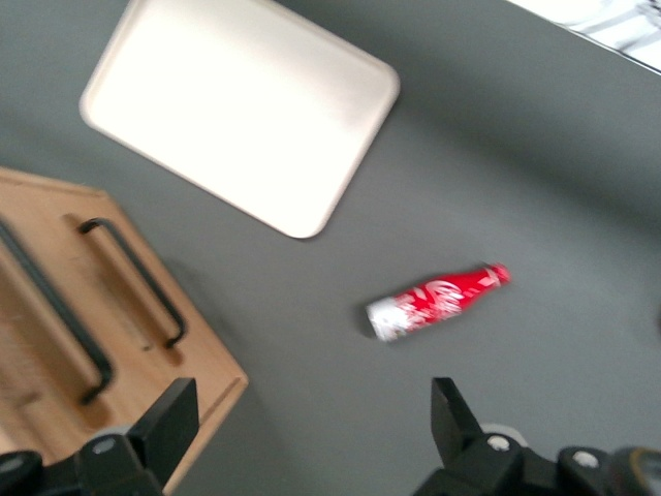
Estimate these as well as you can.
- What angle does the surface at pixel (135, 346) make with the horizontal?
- 89 deg
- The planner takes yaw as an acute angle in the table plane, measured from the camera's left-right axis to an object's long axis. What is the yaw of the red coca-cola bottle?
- 21 deg
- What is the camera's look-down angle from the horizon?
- 87 deg
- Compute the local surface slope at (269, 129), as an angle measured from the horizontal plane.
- 0 deg
